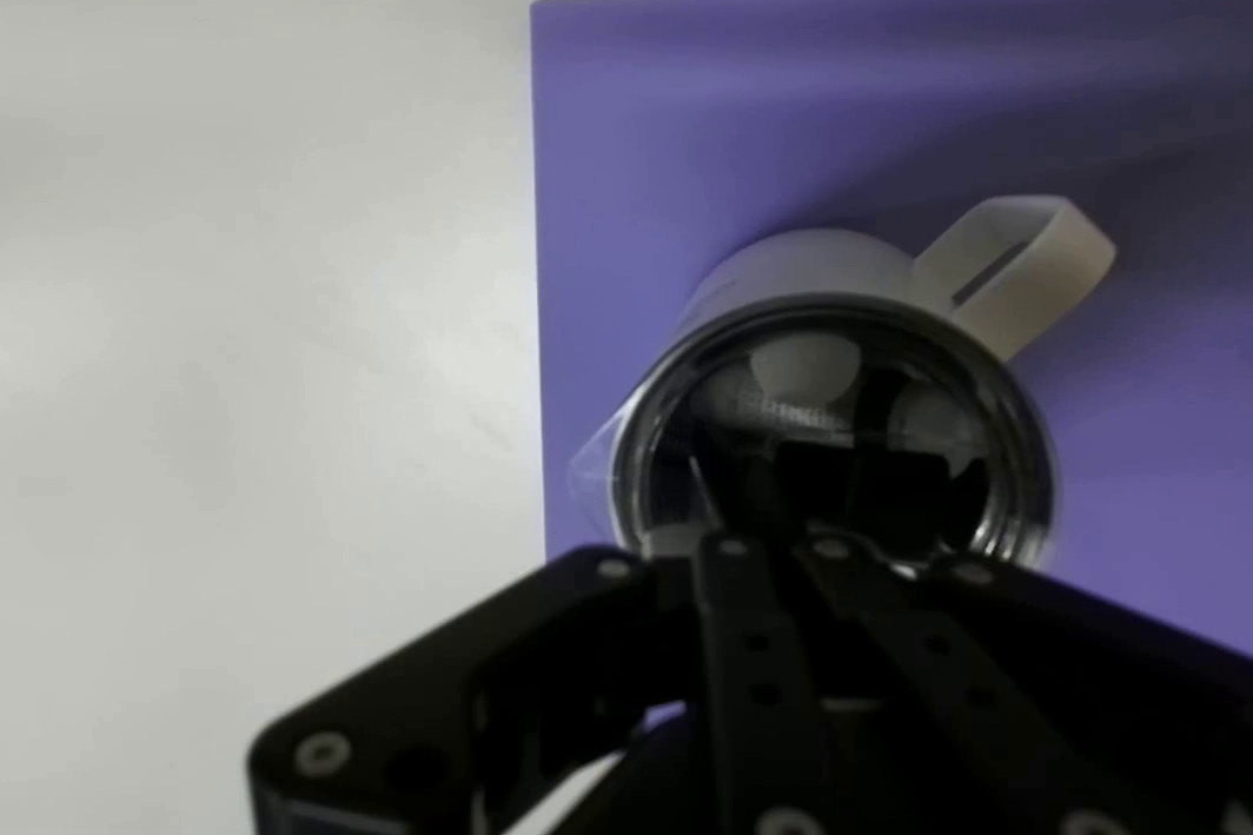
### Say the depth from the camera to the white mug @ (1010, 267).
Approximately 16.9 centimeters.

